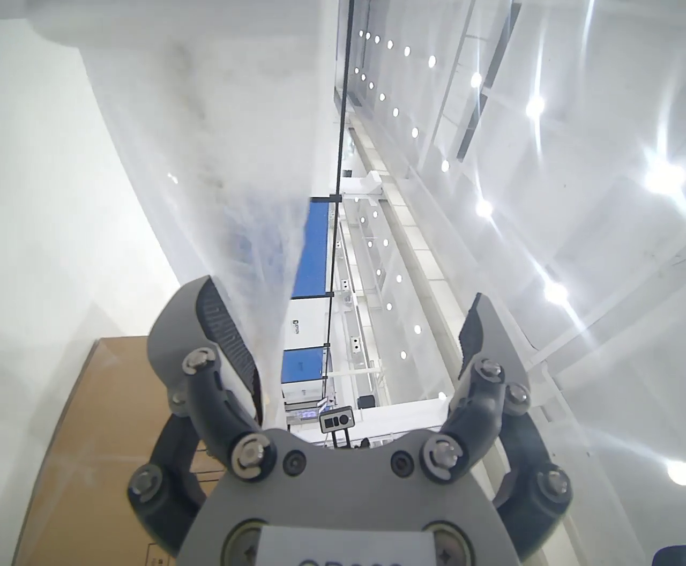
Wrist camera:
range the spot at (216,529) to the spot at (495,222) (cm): 610
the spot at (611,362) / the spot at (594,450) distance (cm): 153
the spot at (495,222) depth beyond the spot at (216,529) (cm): 513
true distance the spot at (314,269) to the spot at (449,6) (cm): 628
